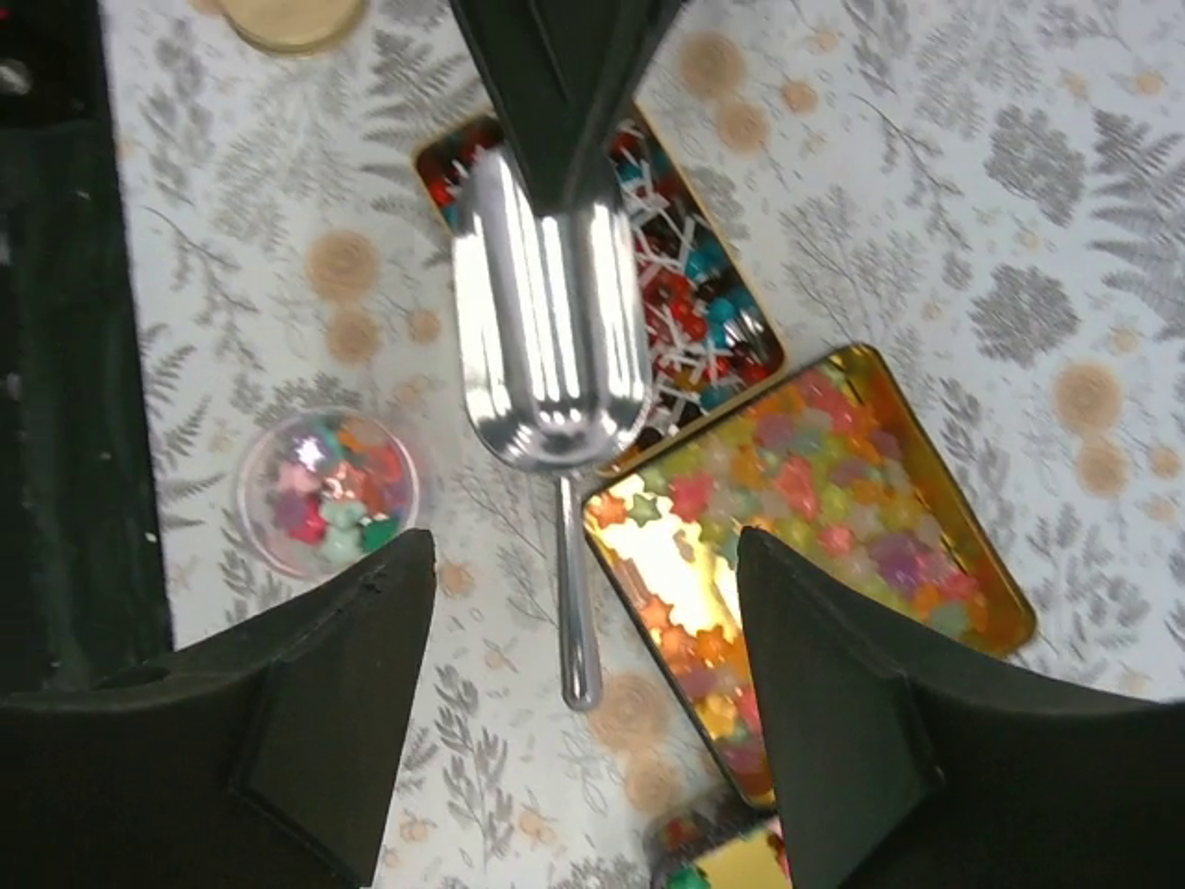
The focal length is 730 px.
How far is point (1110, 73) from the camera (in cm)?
42.4
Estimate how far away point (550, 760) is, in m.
0.389
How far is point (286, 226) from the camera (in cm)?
40.0
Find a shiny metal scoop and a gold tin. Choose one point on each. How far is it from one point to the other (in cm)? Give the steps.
Shiny metal scoop: pixel (548, 304), depth ≈ 21.3 cm
Gold tin: pixel (302, 28), depth ≈ 39.7 cm
Difference in the image plane ≈ 24.1 cm
Depth difference = 39.7 − 21.3 = 18.4 cm
Total distance = √(difference in the image plane² + depth difference²) = √(24.1² + 18.4²) = 30.3 cm
